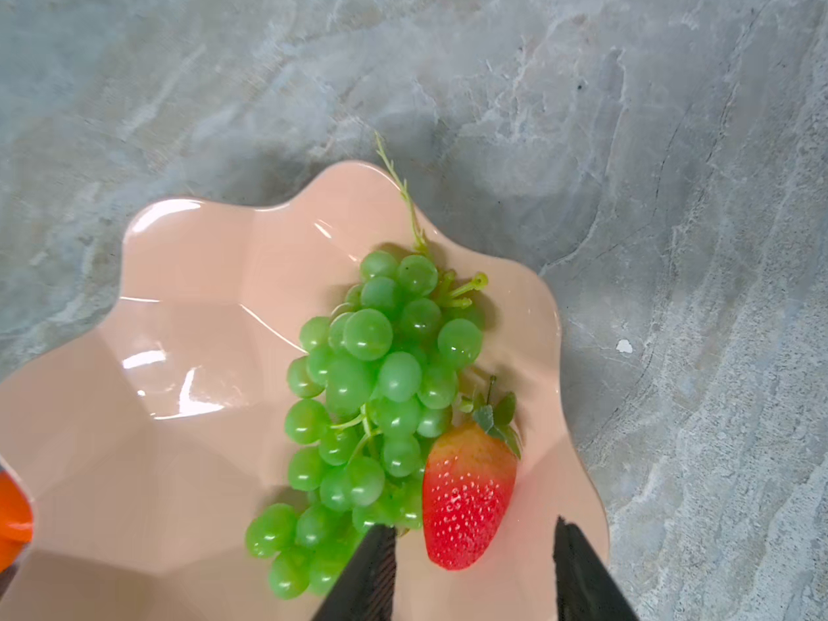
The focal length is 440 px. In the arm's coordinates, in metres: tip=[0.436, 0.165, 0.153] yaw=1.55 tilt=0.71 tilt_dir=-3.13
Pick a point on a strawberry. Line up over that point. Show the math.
Strawberry: at (472, 464)
Going straight down, the gripper lands at: (471, 482)
Error right in the picture ≈ 0.001 m
Error up in the picture ≈ 0.006 m
Picture right, in the arm's axes = (cos(yaw), sin(yaw)) = (cos(1.55), sin(1.55)) = (0.021, 1.000)
Picture up, in the arm's axes = (-sin(yaw), cos(yaw)) = (-1.000, 0.021)
Move = error right × picture right + error up × picture up = 0.001 × (0.021, 1.000) + 0.006 × (-1.000, 0.021) = (-0.006, 0.001) m
Target = tip + move = (0.436, 0.165) + (-0.006, 0.001) = (0.430, 0.166) m
Distance to move = √((-0.006)² + 0.001²) = 0.006 m
Lined up before moving (within 0.02 m)? 0.006 < 0.02, so yes
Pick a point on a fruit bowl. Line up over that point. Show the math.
Fruit bowl: at (139, 439)
Going straight down, the gripper lands at: (471, 482)
Error right in the picture ≈ -0.163 m
Error up in the picture ≈ 0.014 m
Picture right, in the arm's axes = (cos(yaw), sin(yaw)) = (cos(1.55), sin(1.55)) = (0.021, 1.000)
Picture up, in the arm's axes = (-sin(yaw), cos(yaw)) = (-1.000, 0.021)
Move = error right × picture right + error up × picture up = -0.163 × (0.021, 1.000) + 0.014 × (-1.000, 0.021) = (-0.017, -0.163) m
Target = tip + move = (0.436, 0.165) + (-0.017, -0.163) = (0.419, 0.002) m
Distance to move = √((-0.017)² + (-0.163)²) = 0.164 m
Lined up before moving (within 0.02 m)? 0.164 ≥ 0.02, so no
